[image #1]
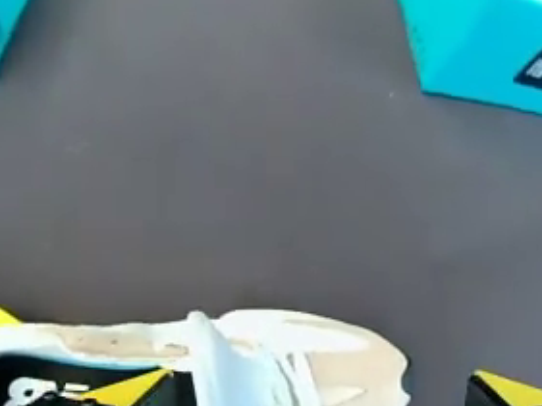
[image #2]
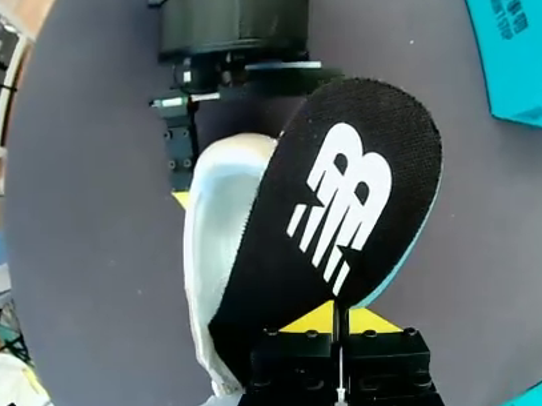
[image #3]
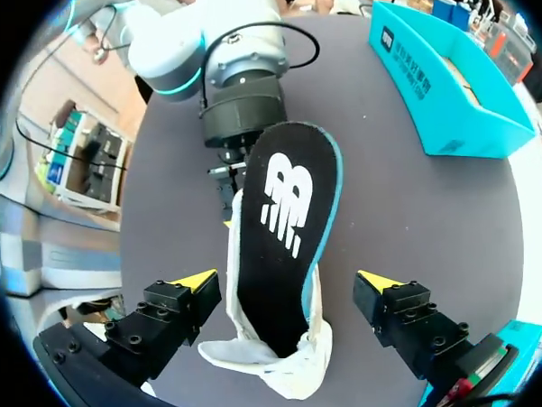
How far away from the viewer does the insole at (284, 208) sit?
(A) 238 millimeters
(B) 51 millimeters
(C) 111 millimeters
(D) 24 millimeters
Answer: (C) 111 millimeters
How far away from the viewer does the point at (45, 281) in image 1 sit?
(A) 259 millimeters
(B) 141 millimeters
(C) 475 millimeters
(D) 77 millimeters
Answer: (A) 259 millimeters
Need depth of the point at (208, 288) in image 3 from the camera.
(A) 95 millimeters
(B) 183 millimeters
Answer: (A) 95 millimeters
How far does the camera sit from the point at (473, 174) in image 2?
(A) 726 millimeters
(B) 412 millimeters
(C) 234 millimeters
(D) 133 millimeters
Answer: (C) 234 millimeters
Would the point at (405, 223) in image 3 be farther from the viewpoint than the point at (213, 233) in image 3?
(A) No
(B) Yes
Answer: (A) No
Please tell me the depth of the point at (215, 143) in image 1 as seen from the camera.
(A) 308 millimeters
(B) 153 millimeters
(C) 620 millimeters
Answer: (A) 308 millimeters
